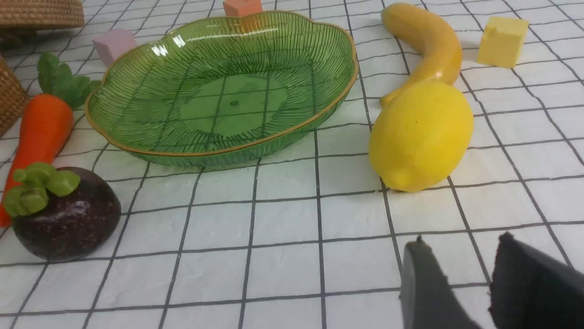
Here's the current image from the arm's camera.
Report the point-to-point distance between pixel (339,64) and the lemon at (422,137). In cm, please. A rough figure will do. Digits only. -> 18
